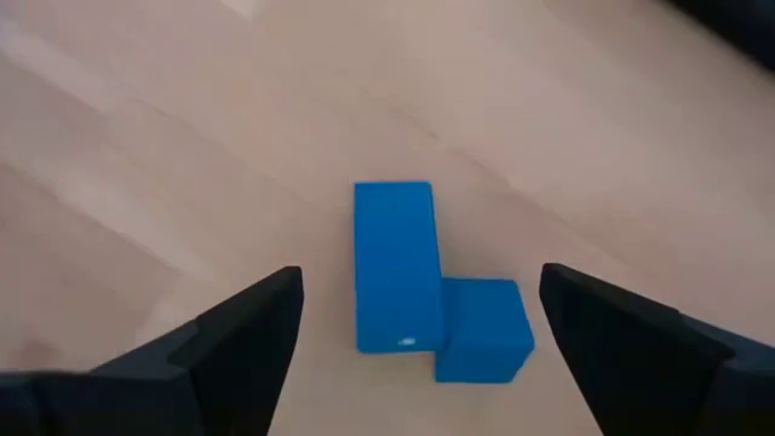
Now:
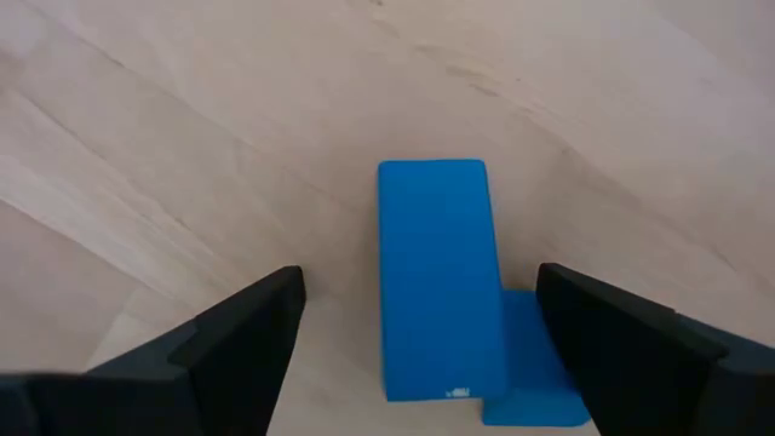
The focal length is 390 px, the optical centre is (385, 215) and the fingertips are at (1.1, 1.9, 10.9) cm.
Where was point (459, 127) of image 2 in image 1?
[415, 160]
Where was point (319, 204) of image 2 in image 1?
[311, 214]
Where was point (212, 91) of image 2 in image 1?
[236, 137]
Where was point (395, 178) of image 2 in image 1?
[366, 194]
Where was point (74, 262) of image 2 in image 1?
[132, 257]
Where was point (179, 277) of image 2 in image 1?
[208, 269]
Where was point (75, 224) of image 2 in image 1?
[134, 230]
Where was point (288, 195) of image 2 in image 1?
[288, 209]
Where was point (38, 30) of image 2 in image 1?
[118, 97]
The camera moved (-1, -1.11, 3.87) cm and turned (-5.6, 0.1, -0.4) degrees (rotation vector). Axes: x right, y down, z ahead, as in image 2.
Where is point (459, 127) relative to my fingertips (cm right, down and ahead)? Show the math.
Same point in image 1: (415, 160)
Lens distortion: small
With the camera's turn undone = (415, 160) rotated by (5.6, -0.1, 0.4) degrees = (415, 121)
Shift in x = 415 − 459 = -44 px
Pixels from centre = 415 − 385 = 30 px
Depth = (focal length × move right − pixels from centre × move ahead) ÷ shift = (390 × (-1) − 30 × 3.87) ÷ (-44) = (-390 − 116.1) ÷ (-44) = -506.1 ÷ (-44) = 11.5 cm
Right of the camera = (x − centre x) × depth ÷ focal length = (459 − 385) × 11.5 ÷ 390 = 2.2 cm
Down from the camera = (y − centre y) × depth ÷ focal length = (127 − 215) × 11.5 ÷ 390 = -2.6 cm
From the fingertips = (right, down, depth) − fingertips = (2.2, -2.6, 11.5) − (1.1, 1.9, 10.9) = (1.1, -4.5, 0.6) cm
Between the fingers? no
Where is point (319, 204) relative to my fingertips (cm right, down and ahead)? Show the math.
Same point in image 1: (311, 214)
Lens distortion: small
With the camera's turn undone = (311, 214) rotated by (5.6, -0.1, 0.4) degrees = (310, 175)
Shift in y = 175 − 204 = -29 px
Pixels from centre = 175 − 215 = -40 px
Depth = (focal length × move down − pixels from centre × move ahead) ÷ shift = (390 × (-1.11) − (-40) × 3.87) ÷ (-29) = (-432.9 − (-154.8)) ÷ (-29) = -278.1 ÷ (-29) = 9.6 cm
Right of the camera = (x − centre x) × depth ÷ focal length = (319 − 385) × 9.6 ÷ 390 = -1.6 cm
Down from the camera = (y − centre y) × depth ÷ focal length = (204 − 215) × 9.6 ÷ 390 = -0.3 cm
From the fingertips = (right, down, depth) − fingertips = (-1.6, -0.3, 9.6) − (1.1, 1.9, 10.9) = (-2.7, -2.2, -1.3) cm
Between the fingers? no
